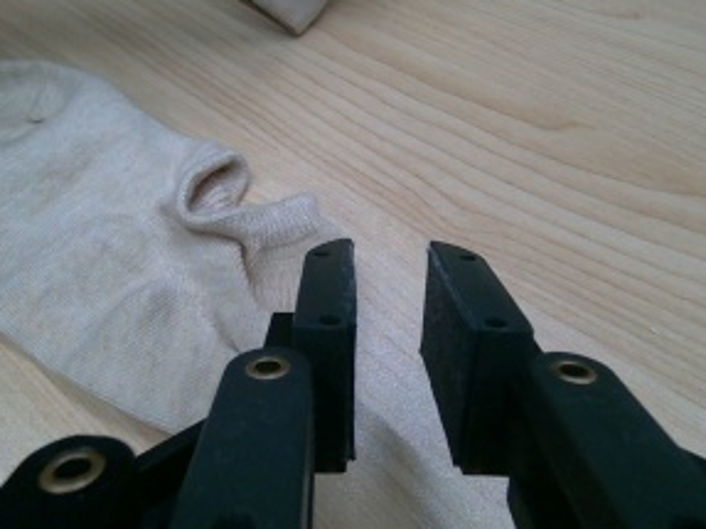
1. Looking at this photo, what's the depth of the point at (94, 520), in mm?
50 mm
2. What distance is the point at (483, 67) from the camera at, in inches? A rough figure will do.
9 in
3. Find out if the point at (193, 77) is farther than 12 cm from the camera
Yes
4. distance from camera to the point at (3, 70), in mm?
184 mm
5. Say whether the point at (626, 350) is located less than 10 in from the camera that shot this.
Yes
